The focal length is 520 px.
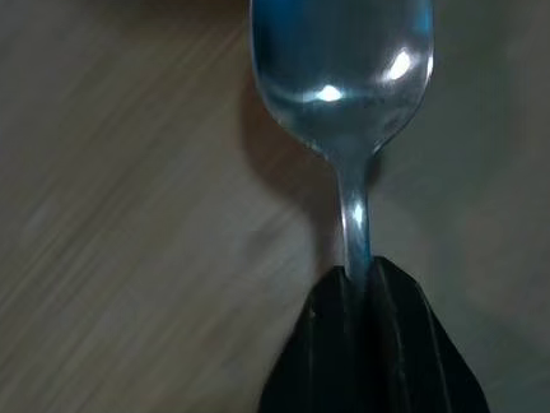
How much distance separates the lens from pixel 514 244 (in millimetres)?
134

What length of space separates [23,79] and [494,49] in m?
0.14

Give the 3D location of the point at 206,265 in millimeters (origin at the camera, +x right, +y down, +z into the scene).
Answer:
(-17, 15, 133)

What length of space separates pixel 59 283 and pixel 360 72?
9.3 cm

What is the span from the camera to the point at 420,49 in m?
0.12

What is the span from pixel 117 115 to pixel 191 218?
0.04 metres

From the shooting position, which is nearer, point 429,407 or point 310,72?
point 429,407

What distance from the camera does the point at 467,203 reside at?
0.14 m

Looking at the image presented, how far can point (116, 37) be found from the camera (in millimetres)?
150

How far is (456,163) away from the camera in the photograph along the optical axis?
139 millimetres

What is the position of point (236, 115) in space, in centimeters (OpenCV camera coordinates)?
(-1.0, -2.5, 14.1)

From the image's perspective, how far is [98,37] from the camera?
0.495 feet

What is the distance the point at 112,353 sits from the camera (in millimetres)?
131

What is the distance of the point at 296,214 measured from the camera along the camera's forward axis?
0.440ft

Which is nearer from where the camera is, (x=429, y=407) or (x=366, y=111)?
(x=429, y=407)

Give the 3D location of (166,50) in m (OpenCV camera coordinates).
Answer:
(-0.030, -0.044, 0.147)

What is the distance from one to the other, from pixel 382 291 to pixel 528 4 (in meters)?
0.11

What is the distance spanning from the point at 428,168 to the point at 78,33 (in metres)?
0.11

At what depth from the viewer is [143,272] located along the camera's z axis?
0.14m

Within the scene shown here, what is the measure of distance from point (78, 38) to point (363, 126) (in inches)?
3.51
